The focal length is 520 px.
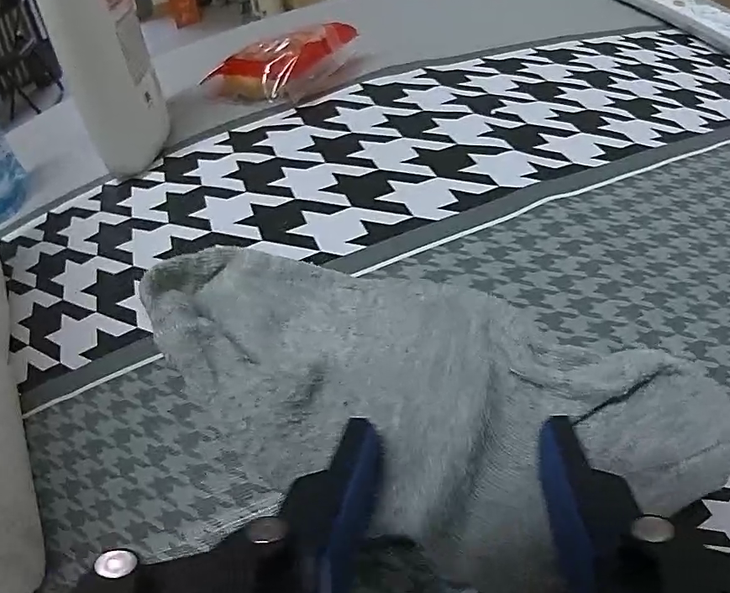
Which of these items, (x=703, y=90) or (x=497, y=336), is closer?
(x=497, y=336)

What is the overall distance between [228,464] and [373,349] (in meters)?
0.051

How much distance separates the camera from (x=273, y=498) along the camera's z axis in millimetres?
123

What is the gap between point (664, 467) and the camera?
106 mm

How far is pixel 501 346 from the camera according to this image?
0.135m

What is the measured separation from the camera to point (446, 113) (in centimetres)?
22.2

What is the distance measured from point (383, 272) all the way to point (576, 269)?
2.42 inches

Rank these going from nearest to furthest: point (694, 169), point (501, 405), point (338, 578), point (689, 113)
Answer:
point (338, 578), point (501, 405), point (694, 169), point (689, 113)

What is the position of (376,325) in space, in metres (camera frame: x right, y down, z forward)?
(0.003, 0.008, 0.143)

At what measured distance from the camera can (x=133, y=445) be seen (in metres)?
0.138

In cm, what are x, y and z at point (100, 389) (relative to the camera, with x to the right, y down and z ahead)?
(-8.8, 3.0, 15.3)

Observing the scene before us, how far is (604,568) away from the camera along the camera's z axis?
65mm

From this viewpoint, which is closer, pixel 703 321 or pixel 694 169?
pixel 703 321

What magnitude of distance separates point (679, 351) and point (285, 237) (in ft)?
0.445

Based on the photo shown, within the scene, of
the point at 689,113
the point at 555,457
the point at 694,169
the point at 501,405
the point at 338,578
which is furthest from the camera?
the point at 689,113

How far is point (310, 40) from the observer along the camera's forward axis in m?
0.241

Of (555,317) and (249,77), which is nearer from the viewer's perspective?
(555,317)

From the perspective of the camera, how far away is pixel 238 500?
0.124 meters

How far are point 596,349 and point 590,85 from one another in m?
0.163

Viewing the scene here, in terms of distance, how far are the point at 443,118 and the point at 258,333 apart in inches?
5.16

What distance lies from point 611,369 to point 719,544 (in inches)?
2.17

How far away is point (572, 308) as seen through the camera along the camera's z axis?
0.475ft

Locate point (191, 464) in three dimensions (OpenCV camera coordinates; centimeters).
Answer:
(-4.9, 4.5, 13.2)
